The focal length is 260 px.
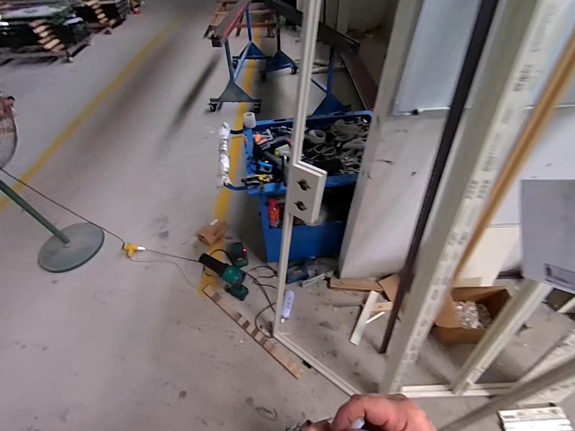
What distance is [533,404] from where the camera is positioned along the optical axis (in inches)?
49.33

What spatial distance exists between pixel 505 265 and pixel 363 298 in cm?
78.9

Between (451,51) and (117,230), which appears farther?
(117,230)

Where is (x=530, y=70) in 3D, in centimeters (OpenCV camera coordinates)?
(39.6, -23.6, 42.5)

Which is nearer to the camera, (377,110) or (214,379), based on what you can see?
(377,110)

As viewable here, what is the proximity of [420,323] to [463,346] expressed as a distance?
2.465 ft

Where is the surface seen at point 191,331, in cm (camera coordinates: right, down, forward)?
(-55.4, 67.1, 150.5)

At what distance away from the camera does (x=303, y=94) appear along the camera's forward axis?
64.8 cm

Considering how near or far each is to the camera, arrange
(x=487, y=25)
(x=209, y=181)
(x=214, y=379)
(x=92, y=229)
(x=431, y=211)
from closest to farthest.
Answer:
(x=487, y=25) → (x=431, y=211) → (x=214, y=379) → (x=92, y=229) → (x=209, y=181)

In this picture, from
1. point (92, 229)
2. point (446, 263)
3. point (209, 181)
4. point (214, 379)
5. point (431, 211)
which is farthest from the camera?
point (209, 181)

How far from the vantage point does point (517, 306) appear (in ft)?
2.910

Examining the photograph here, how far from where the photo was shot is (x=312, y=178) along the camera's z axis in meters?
0.749

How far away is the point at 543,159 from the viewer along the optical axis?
39.72 inches

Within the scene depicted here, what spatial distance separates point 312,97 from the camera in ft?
8.806

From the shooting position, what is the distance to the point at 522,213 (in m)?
0.757

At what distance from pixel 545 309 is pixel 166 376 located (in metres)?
2.195

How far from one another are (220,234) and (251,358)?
85.3cm

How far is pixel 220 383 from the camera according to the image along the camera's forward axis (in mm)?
1343

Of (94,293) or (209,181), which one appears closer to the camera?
(94,293)

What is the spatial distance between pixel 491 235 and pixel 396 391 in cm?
99.7

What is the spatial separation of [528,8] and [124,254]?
86.60 inches

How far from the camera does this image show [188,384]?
1349 mm

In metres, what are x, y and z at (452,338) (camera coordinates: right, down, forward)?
(0.847, 0.632, 1.338)
